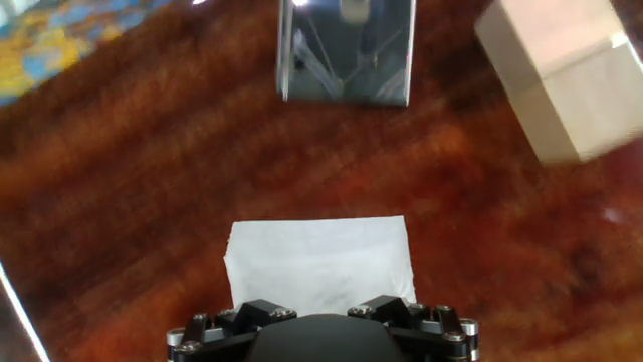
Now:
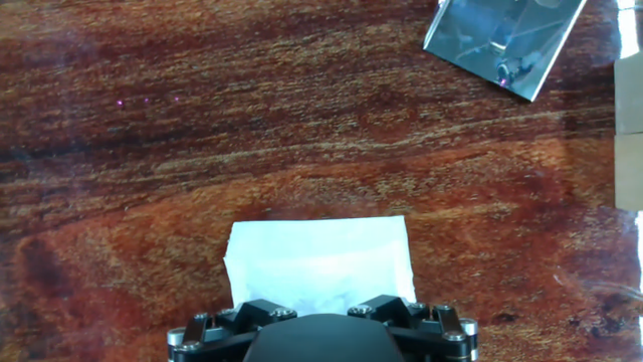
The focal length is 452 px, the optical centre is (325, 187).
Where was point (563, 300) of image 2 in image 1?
[528, 272]
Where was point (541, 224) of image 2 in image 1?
[471, 207]
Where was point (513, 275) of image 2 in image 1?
[468, 267]
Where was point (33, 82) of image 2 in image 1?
out of view
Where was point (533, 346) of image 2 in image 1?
[520, 329]
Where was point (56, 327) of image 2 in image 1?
out of view
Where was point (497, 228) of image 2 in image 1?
[432, 230]
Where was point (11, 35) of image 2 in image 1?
out of view
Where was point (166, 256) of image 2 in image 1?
out of view
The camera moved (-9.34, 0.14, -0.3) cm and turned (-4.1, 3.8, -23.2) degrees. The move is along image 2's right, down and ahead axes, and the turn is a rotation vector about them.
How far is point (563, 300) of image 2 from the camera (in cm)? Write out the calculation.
In image 1: (528, 272)
Lens distortion: small
Corrected for the turn = (528, 272) rotated by (4.1, -3.8, 23.2) degrees = (450, 302)
Shift in x = 450 - 563 = -113 px
Pixels from centre = 450 - 325 = 125 px
Depth = (focal length · move right - pixels from centre · move ahead) / shift = (452 · (-9.34) - 125 · (-0.3)) / (-113) = (-4221.68 - (-37.5)) / (-113) = -4184.18 / (-113) = 37.0 cm
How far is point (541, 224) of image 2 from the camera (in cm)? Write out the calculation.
In image 1: (471, 207)
Lens distortion: small
Corrected for the turn = (471, 207) rotated by (4.1, -3.8, 23.2) degrees = (426, 224)
Shift in x = 426 - 541 = -115 px
Pixels from centre = 426 - 325 = 101 px
Depth = (focal length · move right - pixels from centre · move ahead) / shift = (452 · (-9.34) - 101 · (-0.3)) / (-115) = (-4221.68 - (-30.3)) / (-115) = -4191.38 / (-115) = 36.4 cm
